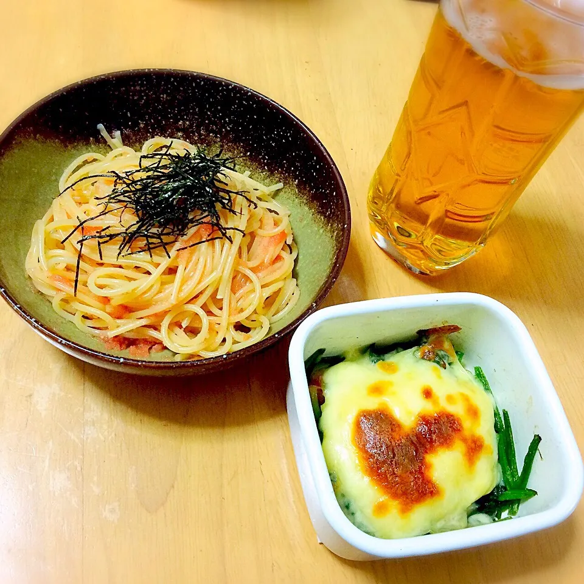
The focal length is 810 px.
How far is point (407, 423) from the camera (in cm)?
37.6
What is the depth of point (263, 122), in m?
0.477
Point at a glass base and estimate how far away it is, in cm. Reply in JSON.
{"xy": [410, 260], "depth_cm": 47.7}
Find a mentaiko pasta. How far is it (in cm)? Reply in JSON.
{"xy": [169, 272], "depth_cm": 45.4}
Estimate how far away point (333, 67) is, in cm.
57.2
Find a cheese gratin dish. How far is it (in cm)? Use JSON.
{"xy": [409, 437], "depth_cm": 37.3}
